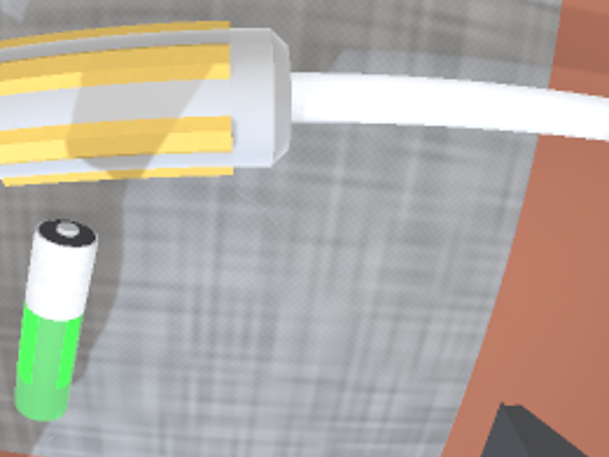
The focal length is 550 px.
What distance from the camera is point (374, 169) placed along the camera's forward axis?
0.400 ft

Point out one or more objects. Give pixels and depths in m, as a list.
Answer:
- battery [52,315]: 0.111 m
- screwdriver [218,103]: 0.087 m

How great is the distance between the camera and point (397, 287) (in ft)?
0.437

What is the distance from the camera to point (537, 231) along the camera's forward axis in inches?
5.22

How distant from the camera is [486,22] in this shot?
113mm

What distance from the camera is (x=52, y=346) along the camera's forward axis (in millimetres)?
113

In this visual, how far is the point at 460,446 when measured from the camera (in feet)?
0.513
